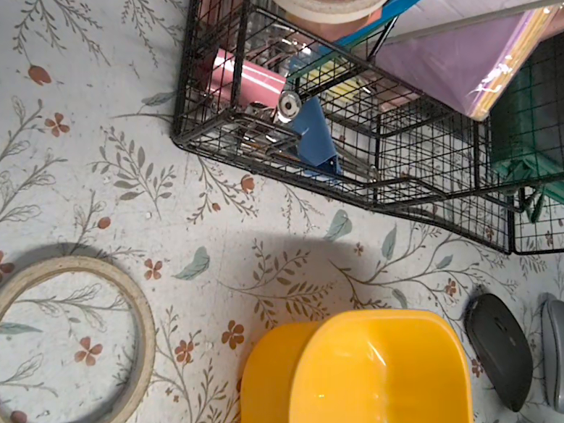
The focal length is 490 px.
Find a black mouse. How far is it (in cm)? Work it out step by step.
Pixel: (492, 328)
Edge pixels: (475, 295), (527, 397)
Span in the image = √((527 - 475)² + (397 - 295)²) = 114 px
Physical span ≈ 11.2 cm
Distance from the camera = focal length · physical span / span in the image = 490 · 11.2 / 114 = 48.1 cm
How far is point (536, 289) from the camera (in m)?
0.530
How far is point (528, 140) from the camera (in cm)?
30.6
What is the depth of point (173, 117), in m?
0.303
